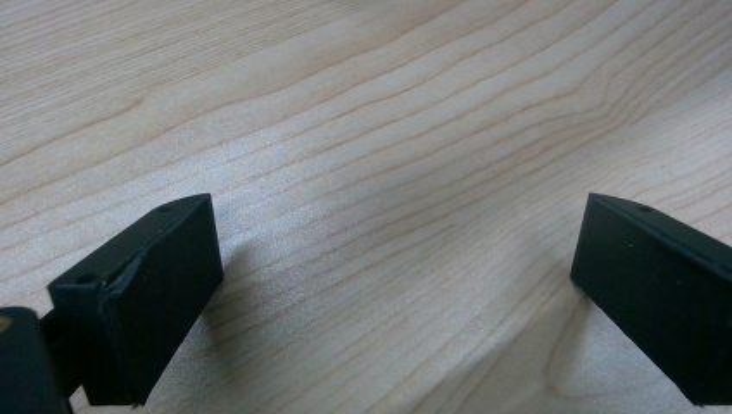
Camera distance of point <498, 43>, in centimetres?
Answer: 17.5
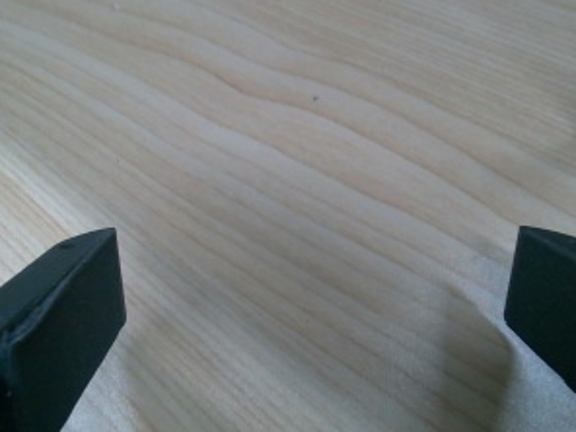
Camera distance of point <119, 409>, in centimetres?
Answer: 11.8
